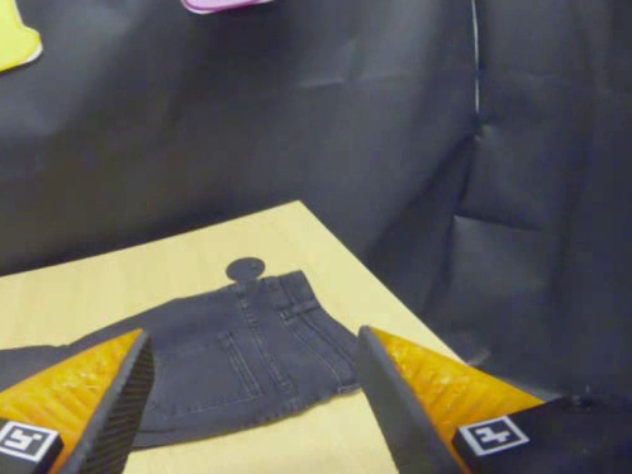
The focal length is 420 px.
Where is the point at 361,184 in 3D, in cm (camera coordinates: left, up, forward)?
(-8.6, 10.9, 75.3)

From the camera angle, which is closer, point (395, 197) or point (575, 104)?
point (575, 104)

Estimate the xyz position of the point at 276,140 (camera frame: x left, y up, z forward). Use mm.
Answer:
(63, 181, 654)

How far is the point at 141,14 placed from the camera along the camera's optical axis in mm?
437

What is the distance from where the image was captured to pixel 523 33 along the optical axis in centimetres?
58.5

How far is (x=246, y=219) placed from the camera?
2.248ft

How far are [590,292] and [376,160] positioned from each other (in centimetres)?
57.9

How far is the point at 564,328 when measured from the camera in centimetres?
82.1

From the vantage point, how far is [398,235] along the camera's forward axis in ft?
2.847

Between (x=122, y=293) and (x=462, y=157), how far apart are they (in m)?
0.703

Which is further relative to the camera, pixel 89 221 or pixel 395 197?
pixel 395 197

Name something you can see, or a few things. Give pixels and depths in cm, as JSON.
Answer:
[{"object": "jeans", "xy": [198, 370], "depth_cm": 39.2}]

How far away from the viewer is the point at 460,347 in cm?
105.2

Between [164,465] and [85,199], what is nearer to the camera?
[164,465]

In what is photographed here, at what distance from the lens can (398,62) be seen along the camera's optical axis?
64.7 cm

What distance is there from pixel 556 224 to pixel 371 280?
19.31 inches

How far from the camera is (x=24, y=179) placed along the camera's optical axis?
1.621ft
